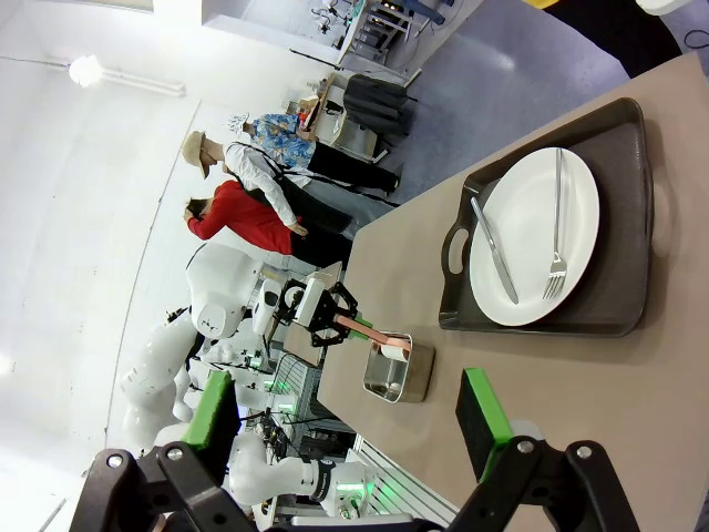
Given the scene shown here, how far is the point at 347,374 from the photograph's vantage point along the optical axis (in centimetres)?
108.0

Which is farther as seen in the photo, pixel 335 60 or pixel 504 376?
pixel 335 60

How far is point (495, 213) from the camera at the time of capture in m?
0.61

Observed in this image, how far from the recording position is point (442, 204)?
0.84 meters

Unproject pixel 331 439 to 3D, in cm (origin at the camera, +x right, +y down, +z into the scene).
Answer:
(-16.9, 112.6, 256.5)

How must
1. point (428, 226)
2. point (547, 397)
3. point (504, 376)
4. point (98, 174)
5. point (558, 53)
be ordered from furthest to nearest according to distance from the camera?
point (98, 174) → point (558, 53) → point (428, 226) → point (504, 376) → point (547, 397)

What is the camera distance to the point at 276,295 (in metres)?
0.66

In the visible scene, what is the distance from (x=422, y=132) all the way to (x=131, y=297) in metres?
3.45

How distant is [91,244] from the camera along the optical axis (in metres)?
3.74

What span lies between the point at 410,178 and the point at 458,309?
10.045 feet

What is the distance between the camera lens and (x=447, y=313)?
2.251 ft

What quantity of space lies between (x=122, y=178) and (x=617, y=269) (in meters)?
4.68

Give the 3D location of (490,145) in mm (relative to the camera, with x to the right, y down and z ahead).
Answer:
(834, -794, 2344)

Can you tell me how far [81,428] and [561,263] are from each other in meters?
4.90

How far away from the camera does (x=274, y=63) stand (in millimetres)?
3862

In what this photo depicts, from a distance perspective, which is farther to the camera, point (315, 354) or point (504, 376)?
point (315, 354)

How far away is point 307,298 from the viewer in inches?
25.80

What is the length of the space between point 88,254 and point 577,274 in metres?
4.60

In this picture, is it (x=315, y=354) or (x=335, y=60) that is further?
(x=335, y=60)

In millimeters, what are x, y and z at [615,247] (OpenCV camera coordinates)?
(297, -29, 396)

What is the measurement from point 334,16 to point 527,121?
3.08 m

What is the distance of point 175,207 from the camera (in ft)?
13.55

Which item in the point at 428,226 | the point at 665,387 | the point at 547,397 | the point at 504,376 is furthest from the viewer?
the point at 428,226
